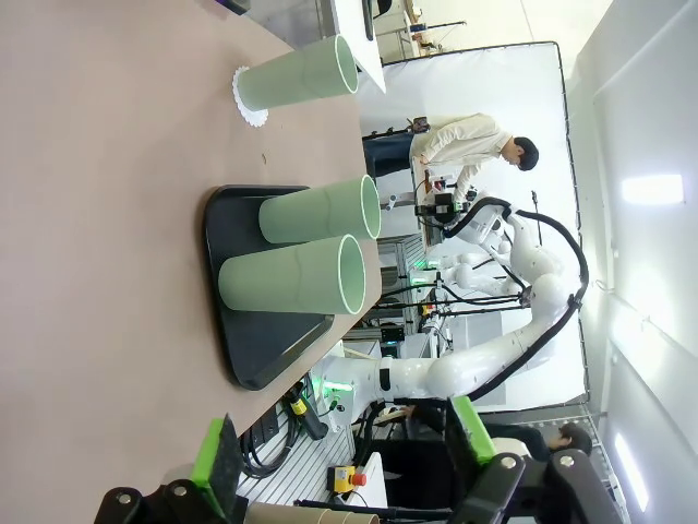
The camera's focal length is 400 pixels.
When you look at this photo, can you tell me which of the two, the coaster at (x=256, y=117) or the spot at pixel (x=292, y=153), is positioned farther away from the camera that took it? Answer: The spot at pixel (x=292, y=153)
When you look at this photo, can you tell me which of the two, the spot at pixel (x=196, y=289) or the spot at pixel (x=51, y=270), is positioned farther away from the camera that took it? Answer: The spot at pixel (x=196, y=289)
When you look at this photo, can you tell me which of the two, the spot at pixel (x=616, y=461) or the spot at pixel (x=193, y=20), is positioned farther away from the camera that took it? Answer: The spot at pixel (x=616, y=461)
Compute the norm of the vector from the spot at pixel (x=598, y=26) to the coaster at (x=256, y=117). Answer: 476.5 cm
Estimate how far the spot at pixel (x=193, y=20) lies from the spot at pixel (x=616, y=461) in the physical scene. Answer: 509.1 cm
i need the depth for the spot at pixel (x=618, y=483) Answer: 318.1 cm
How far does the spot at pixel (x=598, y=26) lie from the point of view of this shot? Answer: 320.9 cm
